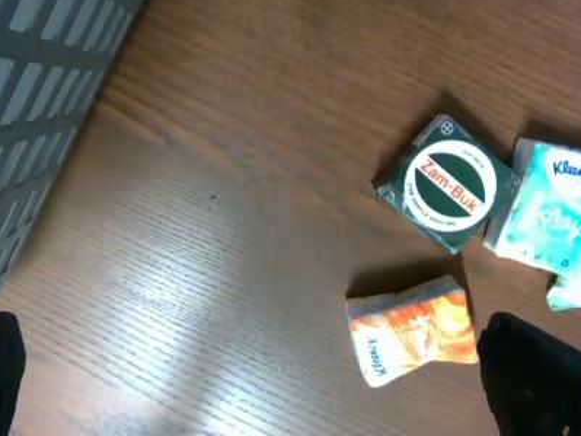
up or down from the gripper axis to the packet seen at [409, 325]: down
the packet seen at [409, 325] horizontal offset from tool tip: 0.101 metres to the right
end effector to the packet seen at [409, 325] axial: 0.148 metres
